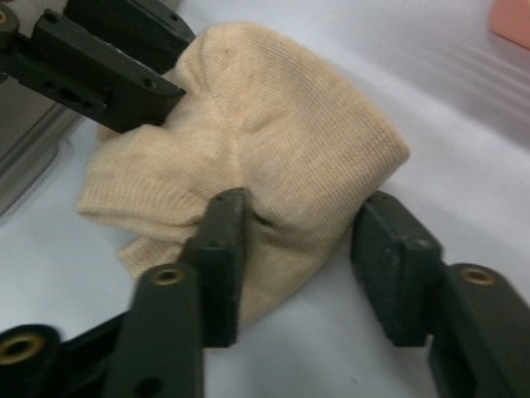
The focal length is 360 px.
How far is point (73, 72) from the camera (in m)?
0.096
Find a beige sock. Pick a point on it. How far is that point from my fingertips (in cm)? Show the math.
Where the fingertips would meet: pixel (299, 219), depth ≈ 11.2 cm
Beige sock: pixel (272, 130), depth ≈ 9.0 cm
Ahead = object depth - fingertip depth = 9.0 - 11.2 = -2.2 cm
Right of the fingertips ≈ -0.8 cm
Down from the fingertips ≈ -2.4 cm
Total distance = √(ahead² + right² + down²) = √((-2.2)² + (-0.8)² + (-2.4)²) = 3.4 cm
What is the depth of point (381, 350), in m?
0.100
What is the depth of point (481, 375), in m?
0.051
